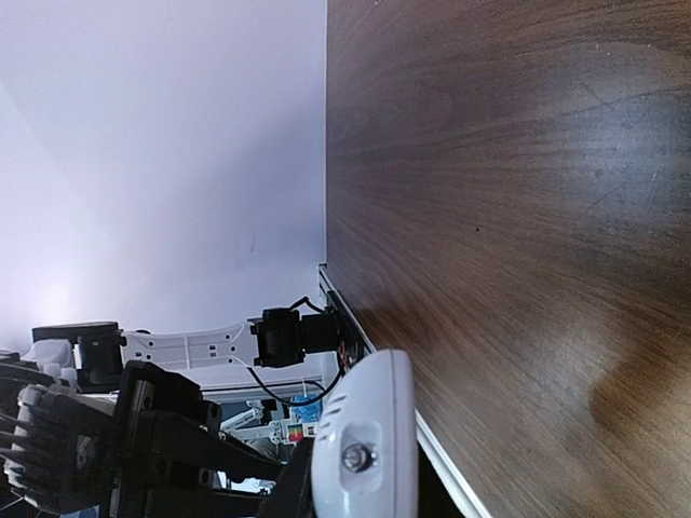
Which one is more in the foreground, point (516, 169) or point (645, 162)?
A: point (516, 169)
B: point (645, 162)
B
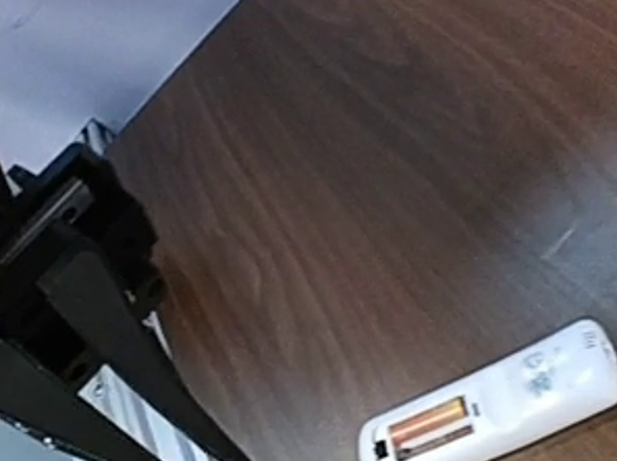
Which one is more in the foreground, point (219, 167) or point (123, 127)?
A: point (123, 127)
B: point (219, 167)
B
